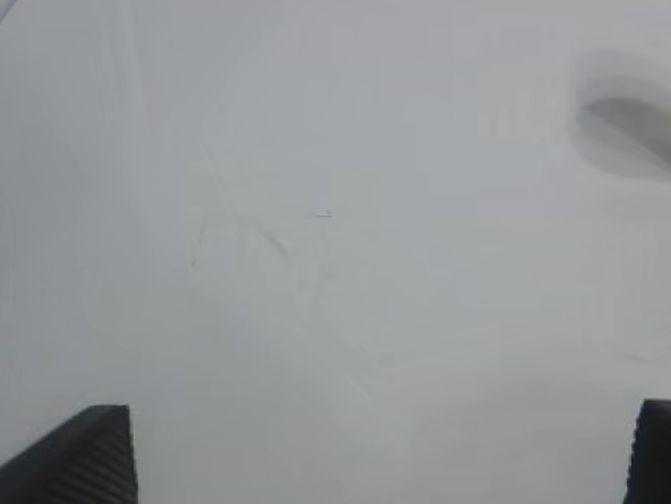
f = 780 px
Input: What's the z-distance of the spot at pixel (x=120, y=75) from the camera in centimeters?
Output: 58.5 centimeters
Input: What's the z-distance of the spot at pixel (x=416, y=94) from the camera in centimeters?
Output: 56.4 centimeters
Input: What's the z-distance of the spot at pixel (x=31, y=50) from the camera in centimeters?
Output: 60.4 centimeters
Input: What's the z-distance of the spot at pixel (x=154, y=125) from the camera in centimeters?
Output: 55.0 centimeters
